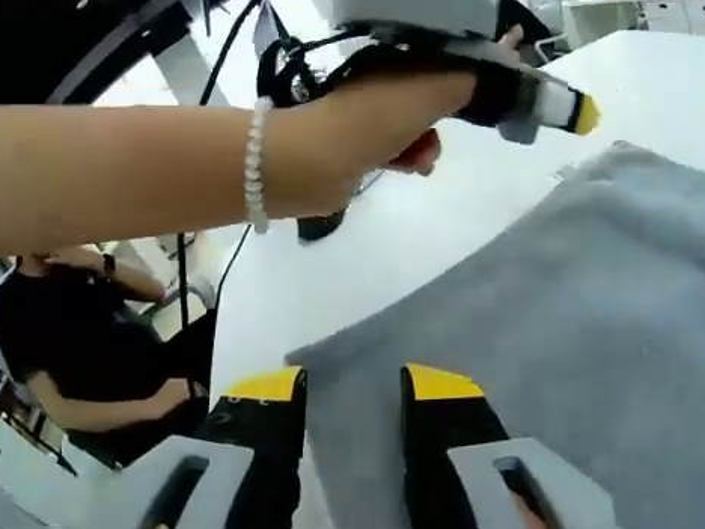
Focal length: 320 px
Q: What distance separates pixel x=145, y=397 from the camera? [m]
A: about 0.519 m
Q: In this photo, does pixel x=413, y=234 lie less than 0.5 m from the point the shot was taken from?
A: yes
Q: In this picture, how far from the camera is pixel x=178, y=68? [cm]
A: about 342.1 cm
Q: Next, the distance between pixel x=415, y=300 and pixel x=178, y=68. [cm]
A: about 493.0 cm
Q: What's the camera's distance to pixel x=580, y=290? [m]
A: about 0.157 m
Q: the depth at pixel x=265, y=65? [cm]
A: about 12.2 cm
